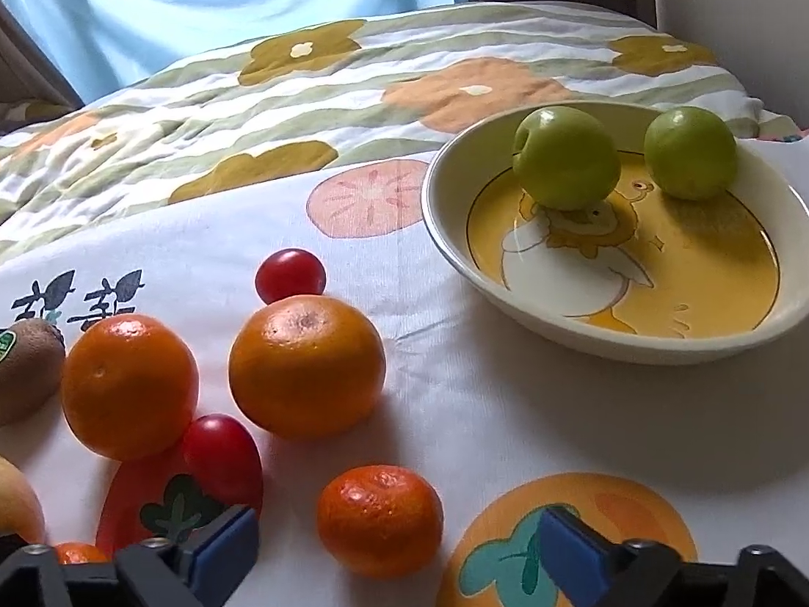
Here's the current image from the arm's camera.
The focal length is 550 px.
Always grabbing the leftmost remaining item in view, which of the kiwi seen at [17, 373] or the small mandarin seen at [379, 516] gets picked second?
the small mandarin
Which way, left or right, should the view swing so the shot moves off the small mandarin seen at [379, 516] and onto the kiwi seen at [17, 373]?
left
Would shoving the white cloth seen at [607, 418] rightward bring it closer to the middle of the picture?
no
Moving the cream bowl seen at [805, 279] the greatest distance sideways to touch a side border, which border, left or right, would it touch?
left
